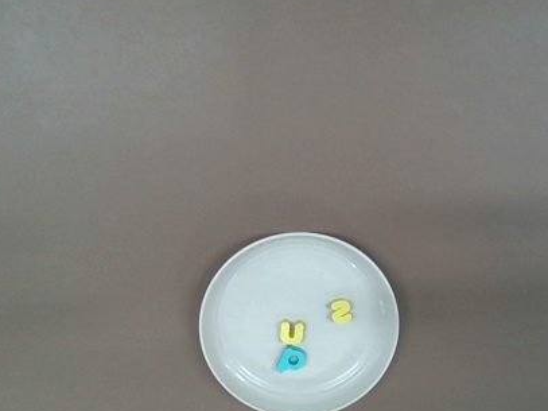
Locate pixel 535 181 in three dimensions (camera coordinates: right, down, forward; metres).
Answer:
(0.255, -0.024, 0.499)

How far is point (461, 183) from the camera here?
502 mm

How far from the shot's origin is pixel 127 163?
20.11 inches

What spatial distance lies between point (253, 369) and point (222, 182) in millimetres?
198

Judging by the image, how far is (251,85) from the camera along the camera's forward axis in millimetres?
494

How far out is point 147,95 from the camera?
49.9 centimetres

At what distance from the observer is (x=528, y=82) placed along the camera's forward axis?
0.48 m

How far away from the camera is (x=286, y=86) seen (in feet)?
1.62

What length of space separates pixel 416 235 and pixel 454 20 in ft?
0.66

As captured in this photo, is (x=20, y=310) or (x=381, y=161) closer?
(x=381, y=161)

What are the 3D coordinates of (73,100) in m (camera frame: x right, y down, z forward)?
(-0.187, -0.097, 0.502)

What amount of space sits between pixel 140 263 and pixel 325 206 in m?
0.19

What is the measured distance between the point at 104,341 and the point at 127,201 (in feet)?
0.50

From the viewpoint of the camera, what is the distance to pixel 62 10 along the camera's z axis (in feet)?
1.60

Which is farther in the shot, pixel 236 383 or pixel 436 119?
pixel 236 383

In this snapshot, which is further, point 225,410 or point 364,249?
point 225,410

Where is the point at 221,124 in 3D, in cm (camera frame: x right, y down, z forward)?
(-4.9, -7.5, 50.1)

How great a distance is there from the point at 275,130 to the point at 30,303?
308mm

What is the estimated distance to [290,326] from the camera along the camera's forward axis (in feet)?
1.73

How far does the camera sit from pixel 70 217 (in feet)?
1.71

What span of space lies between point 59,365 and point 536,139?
0.54 metres
